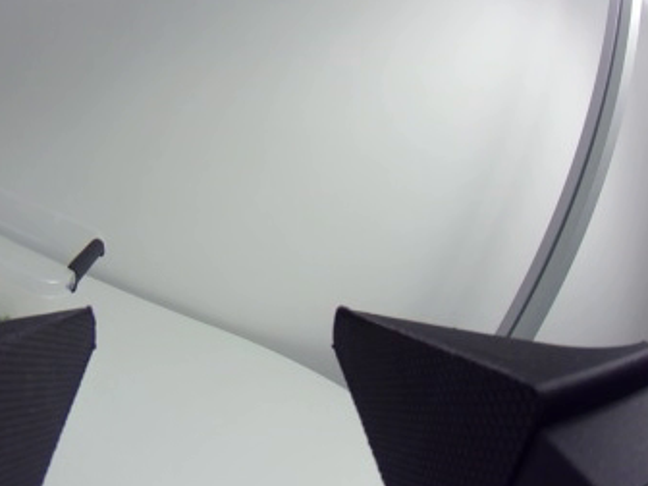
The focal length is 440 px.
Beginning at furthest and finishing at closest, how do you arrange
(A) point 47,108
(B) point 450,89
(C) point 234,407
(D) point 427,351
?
(B) point 450,89 > (A) point 47,108 > (C) point 234,407 > (D) point 427,351

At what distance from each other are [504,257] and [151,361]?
75.0 cm

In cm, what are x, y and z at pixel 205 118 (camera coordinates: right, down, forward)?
(-20.3, -21.8, 72.5)

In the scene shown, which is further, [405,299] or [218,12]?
[405,299]

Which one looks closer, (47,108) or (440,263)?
(47,108)

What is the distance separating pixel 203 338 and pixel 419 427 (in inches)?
28.43

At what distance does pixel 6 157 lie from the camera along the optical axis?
2.155 feet

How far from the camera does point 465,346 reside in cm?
7.2

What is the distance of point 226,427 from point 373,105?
0.59 metres

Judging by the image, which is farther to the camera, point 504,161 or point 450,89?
point 504,161

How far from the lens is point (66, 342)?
7.8 cm

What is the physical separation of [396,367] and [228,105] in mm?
717

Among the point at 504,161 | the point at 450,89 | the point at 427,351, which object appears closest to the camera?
the point at 427,351

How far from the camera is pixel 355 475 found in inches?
22.39

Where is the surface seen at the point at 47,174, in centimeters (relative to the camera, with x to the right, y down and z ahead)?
(-50.5, -12.3, 68.6)

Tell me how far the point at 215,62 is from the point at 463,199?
0.55 m

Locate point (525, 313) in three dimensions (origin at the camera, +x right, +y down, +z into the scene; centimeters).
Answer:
(35.1, 12.3, 69.3)

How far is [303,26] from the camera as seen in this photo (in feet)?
2.35

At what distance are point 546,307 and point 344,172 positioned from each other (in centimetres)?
44.1

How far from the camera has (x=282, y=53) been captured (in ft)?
2.37

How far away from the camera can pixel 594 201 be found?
0.65 meters

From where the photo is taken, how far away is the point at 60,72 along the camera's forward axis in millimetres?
641

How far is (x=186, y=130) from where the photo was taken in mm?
723
